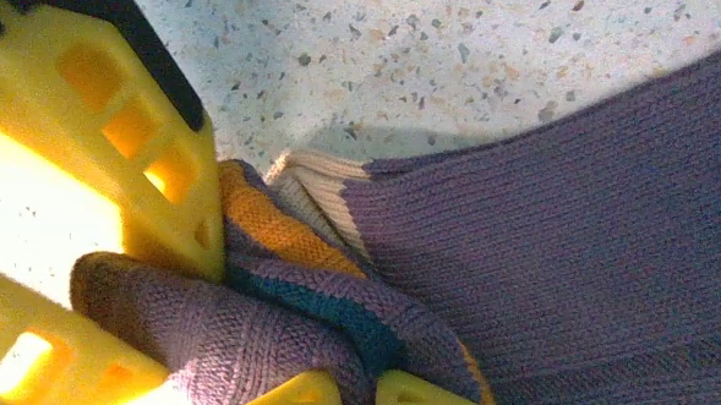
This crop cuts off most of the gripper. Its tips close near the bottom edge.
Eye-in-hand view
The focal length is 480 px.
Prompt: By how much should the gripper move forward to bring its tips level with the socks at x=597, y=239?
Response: Something like 17 mm.

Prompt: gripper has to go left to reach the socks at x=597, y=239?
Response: No

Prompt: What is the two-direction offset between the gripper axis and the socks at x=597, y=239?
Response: Move the gripper 48 mm to the right and 26 mm up.

